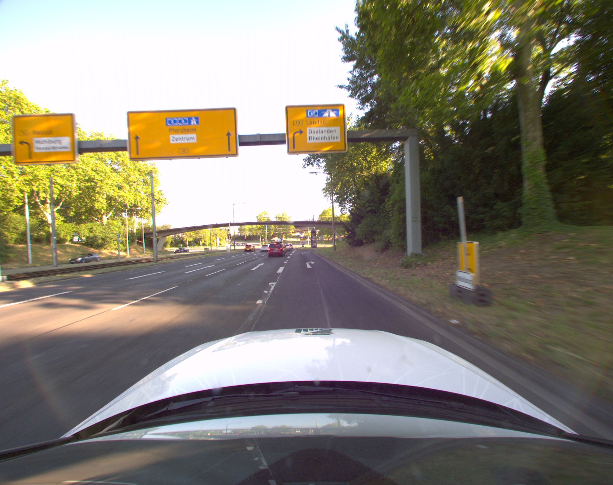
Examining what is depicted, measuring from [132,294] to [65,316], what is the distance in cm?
253

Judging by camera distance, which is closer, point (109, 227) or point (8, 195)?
point (8, 195)

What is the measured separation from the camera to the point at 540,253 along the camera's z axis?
6.19 m

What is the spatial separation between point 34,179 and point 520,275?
49588mm

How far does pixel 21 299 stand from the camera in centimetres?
771

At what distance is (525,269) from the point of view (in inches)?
227

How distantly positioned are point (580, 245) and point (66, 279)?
20557 mm

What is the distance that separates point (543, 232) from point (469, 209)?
3.43m

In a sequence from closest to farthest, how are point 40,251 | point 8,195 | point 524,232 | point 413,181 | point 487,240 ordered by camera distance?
point 524,232 → point 487,240 → point 413,181 → point 8,195 → point 40,251

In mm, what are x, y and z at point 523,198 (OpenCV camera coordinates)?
(7049, -1401, 7588)

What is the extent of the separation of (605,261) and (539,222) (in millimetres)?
2964

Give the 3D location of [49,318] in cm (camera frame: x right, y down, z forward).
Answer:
(-613, 178, 537)

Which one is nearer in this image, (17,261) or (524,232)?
(524,232)

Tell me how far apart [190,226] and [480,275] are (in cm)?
6175

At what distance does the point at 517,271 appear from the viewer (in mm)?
5843

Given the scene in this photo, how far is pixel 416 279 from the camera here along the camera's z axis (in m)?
7.36

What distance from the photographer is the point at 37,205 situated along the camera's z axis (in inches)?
1438

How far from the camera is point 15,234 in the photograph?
116 feet

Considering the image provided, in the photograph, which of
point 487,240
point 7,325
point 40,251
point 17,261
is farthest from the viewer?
point 40,251

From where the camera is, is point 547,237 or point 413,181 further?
point 413,181

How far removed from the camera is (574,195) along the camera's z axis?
28.3 feet

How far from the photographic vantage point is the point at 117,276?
1292 cm

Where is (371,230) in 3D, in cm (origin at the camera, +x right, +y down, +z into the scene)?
(514, -87, 1934)
